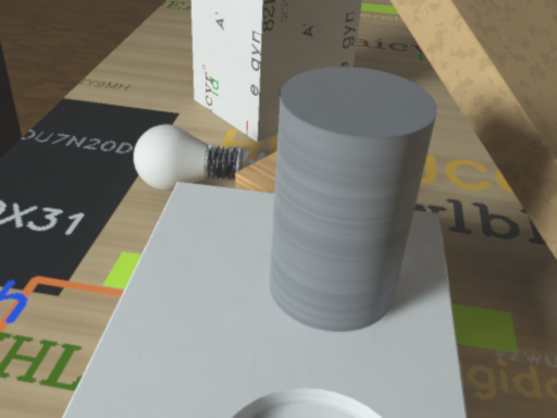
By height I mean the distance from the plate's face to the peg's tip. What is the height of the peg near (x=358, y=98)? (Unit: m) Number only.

0.06

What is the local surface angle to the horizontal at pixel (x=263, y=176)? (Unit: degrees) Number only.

0

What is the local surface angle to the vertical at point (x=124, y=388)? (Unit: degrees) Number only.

90

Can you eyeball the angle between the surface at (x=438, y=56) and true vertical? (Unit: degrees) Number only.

0

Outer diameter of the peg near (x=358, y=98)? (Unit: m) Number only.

0.03

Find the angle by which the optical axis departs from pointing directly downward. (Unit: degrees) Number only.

54

